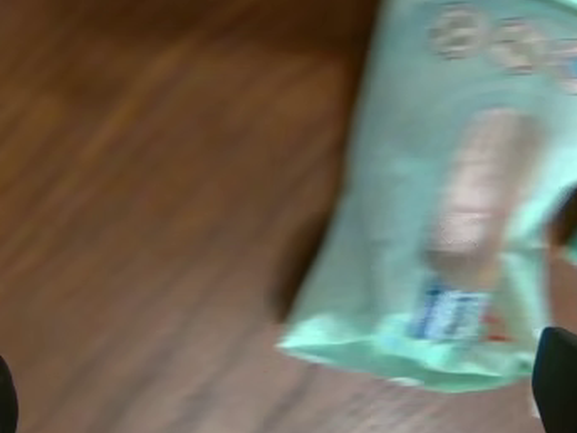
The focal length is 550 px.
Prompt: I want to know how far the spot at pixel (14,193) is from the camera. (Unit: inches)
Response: 6.5 inches

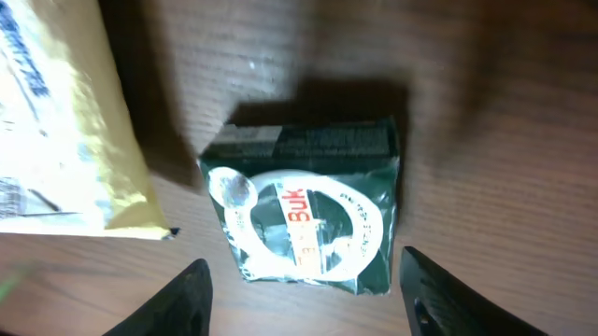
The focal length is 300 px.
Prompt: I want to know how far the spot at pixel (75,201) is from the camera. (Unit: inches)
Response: 3.8 inches

